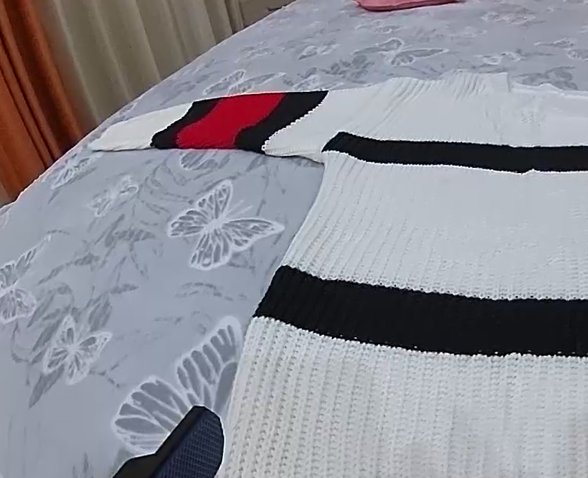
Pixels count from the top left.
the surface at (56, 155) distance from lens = 128.6 centimetres
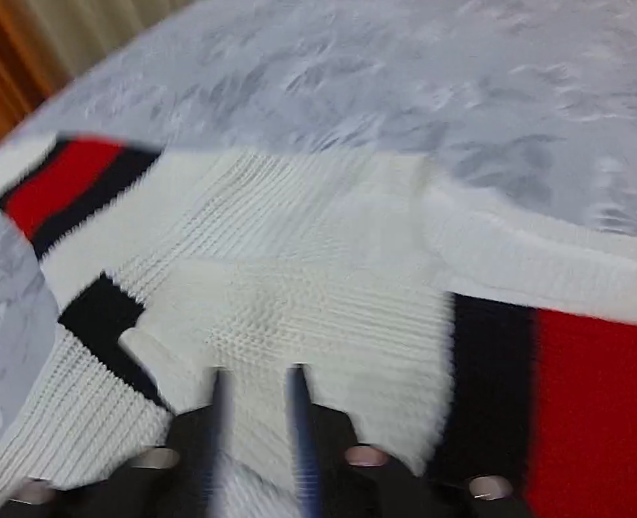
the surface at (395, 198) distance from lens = 25.2 centimetres
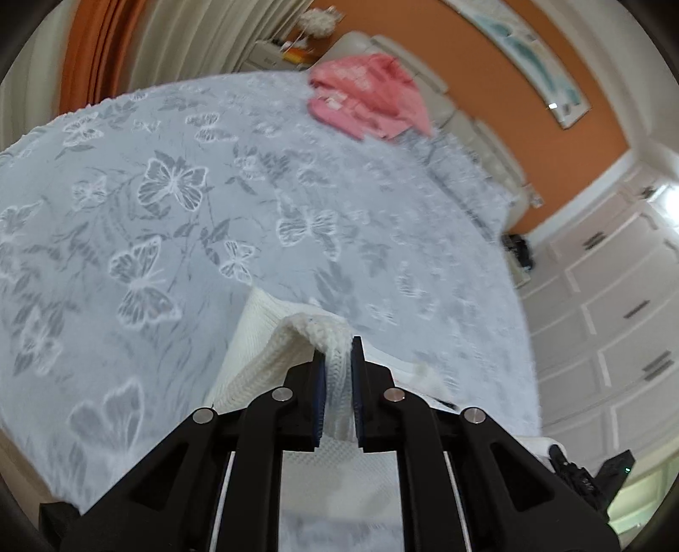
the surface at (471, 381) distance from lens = 55.5 centimetres
